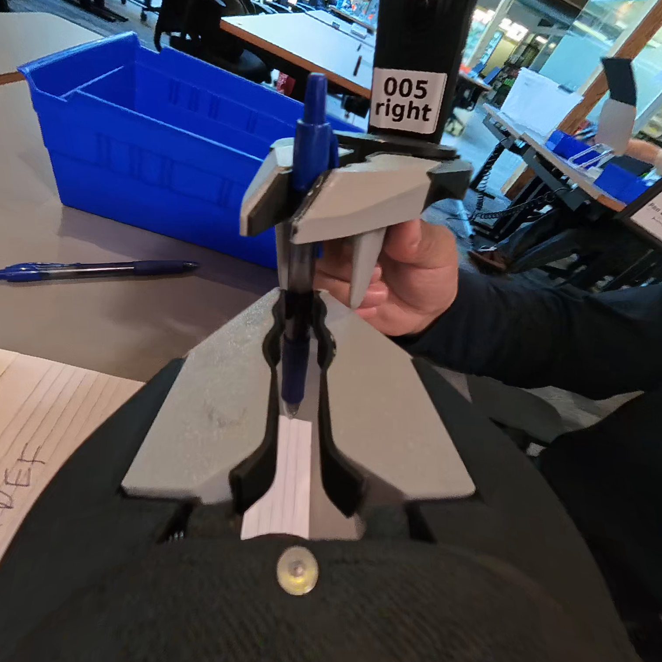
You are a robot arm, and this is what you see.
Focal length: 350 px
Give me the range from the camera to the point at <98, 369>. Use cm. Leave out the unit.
20.8

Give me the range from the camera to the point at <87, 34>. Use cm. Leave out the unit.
58.4

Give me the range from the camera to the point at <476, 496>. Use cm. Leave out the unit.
6.7

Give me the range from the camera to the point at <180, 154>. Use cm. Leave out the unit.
25.6

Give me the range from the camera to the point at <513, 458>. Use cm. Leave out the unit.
7.4

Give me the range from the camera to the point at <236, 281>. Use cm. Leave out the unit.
31.3

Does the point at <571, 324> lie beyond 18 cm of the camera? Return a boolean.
True

